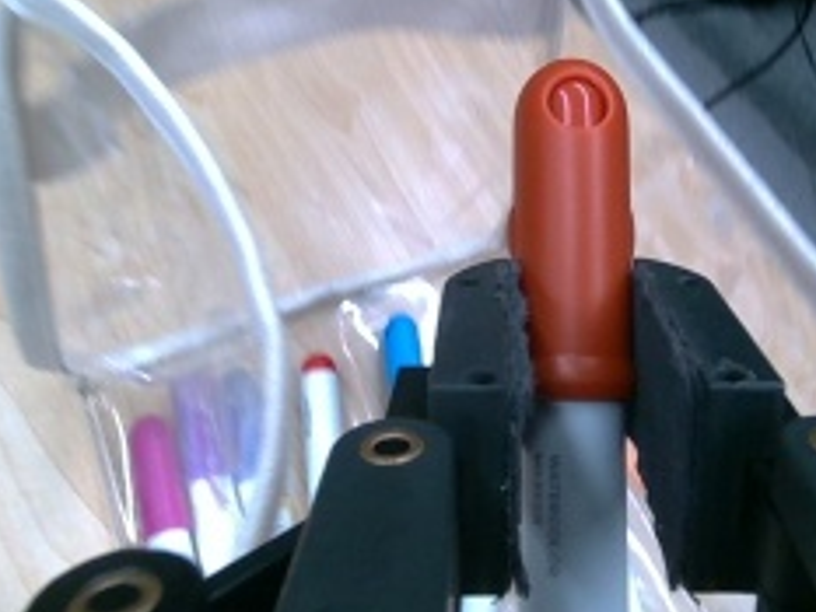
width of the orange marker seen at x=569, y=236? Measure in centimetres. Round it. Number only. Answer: 2
